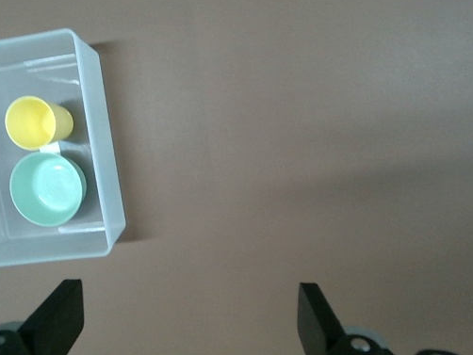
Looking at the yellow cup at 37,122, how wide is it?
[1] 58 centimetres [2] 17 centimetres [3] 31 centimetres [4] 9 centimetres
[4]

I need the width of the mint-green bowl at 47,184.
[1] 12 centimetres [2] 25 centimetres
[1]

